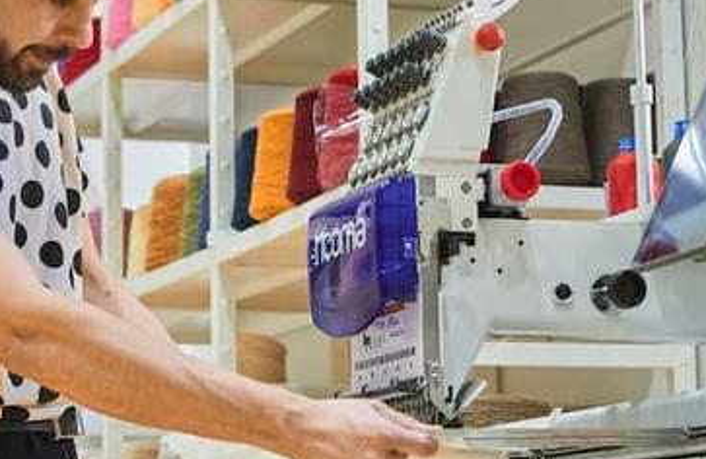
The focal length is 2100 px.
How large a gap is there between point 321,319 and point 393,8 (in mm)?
1731

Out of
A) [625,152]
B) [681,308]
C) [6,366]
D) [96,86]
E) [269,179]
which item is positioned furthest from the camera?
[96,86]

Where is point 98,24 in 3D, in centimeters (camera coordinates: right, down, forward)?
(-55, -44, 452)

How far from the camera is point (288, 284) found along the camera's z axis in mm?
3887

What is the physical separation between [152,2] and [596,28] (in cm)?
113

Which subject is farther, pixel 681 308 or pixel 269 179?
pixel 269 179

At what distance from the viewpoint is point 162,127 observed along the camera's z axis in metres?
4.70

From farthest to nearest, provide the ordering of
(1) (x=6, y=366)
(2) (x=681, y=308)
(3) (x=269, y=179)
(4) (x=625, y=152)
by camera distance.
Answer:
(3) (x=269, y=179), (4) (x=625, y=152), (2) (x=681, y=308), (1) (x=6, y=366)

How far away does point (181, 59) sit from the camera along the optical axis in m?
4.26

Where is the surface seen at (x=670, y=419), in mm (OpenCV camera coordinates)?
(282, 169, 1870)

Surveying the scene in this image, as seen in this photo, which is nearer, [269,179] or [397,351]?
[397,351]

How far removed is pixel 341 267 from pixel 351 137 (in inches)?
41.8

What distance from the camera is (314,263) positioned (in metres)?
2.08

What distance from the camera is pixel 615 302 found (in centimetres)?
193

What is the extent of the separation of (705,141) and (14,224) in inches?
24.6

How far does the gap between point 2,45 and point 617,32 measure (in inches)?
69.6

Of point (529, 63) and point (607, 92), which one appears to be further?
point (529, 63)

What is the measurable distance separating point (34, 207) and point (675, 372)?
140 cm

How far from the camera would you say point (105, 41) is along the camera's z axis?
14.4ft

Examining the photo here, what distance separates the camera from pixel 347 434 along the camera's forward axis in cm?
151

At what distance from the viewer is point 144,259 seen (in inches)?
162

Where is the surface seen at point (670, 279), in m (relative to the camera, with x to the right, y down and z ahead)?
(0.29, 0.05, 1.94)

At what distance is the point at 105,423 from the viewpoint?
13.5 feet
